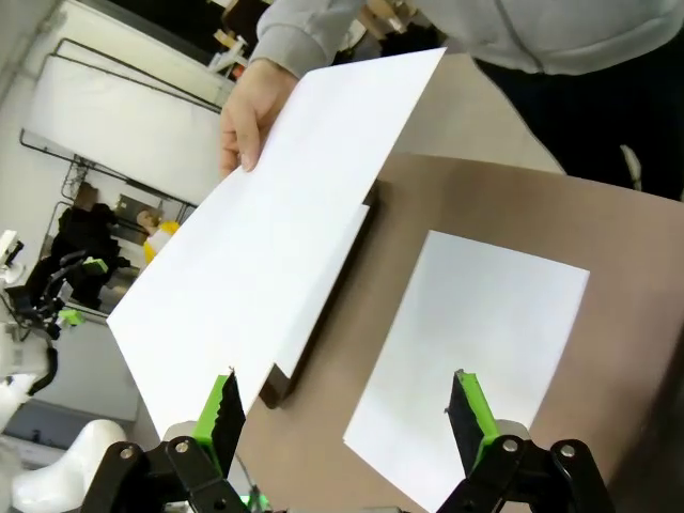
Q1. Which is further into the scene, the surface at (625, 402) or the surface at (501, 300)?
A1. The surface at (501, 300).

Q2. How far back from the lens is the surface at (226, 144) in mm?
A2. 338 millimeters.

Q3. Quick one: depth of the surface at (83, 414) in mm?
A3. 3570 millimeters.

